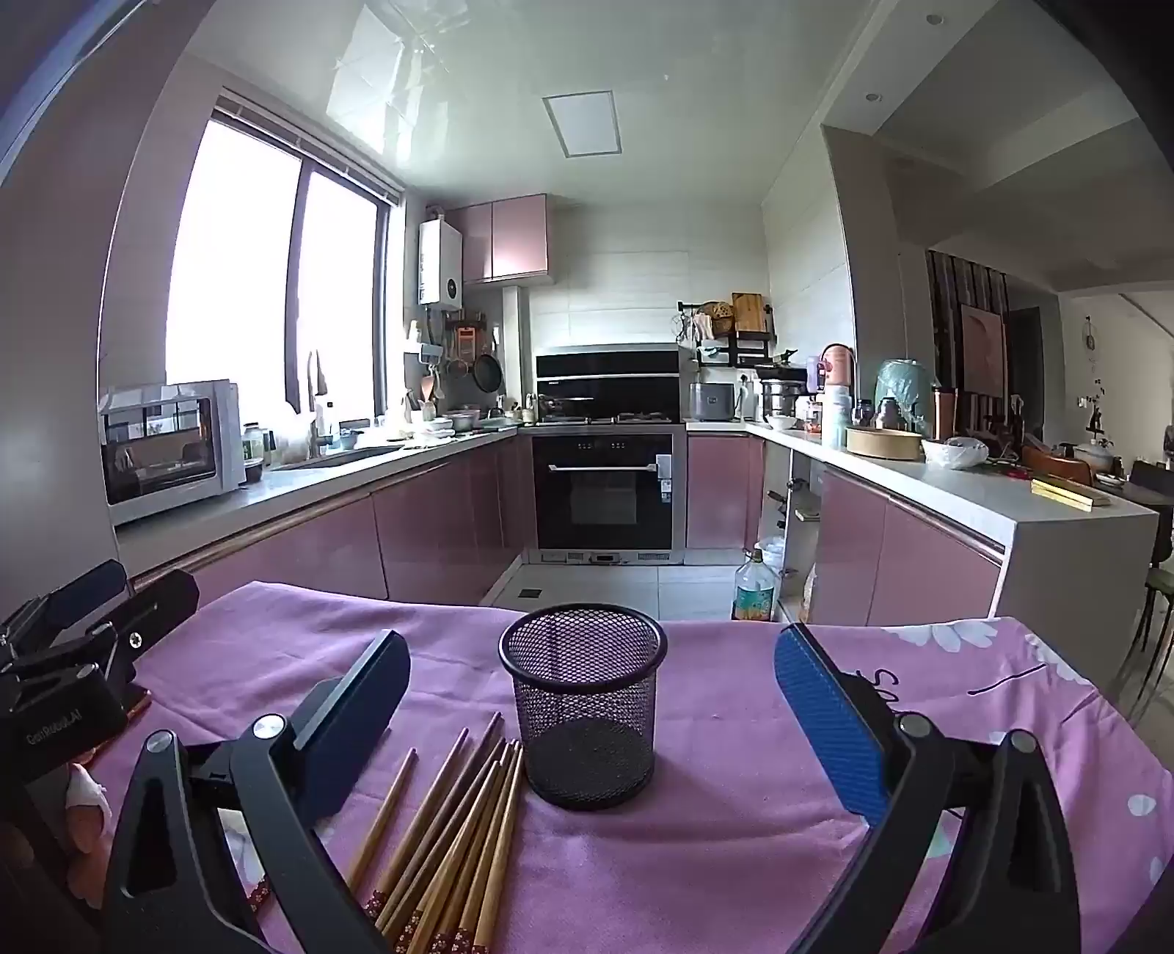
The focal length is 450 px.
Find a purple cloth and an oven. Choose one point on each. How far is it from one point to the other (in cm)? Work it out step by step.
Purple cloth: pixel (739, 836), depth ≈ 17.9 cm
Oven: pixel (609, 485), depth ≈ 234.7 cm
Gap across the image ≈ 28.5 cm
Depth gap = 234.7 − 17.9 = 216.8 cm
Distance = √(gap across the image² + depth gap²) = √(28.5² + 216.8²) = 218.7 cm
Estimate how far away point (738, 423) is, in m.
2.257
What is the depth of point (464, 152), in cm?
164.8
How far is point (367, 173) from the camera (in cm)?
154.5
